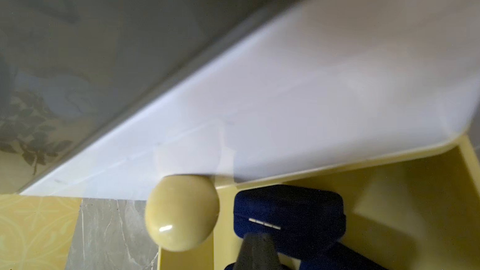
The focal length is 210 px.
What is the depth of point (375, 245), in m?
0.127
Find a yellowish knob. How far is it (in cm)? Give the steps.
Position in the image: (182, 205)
Opposite edges: (145, 213), (218, 213)
Apparent span = 218 - 145 = 73 px
True span ≈ 2.8 cm
Distance from the camera = focal length × true span / apparent span = 210 × 2.8 / 73 = 8.1 cm
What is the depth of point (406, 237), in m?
0.119
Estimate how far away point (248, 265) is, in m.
0.074
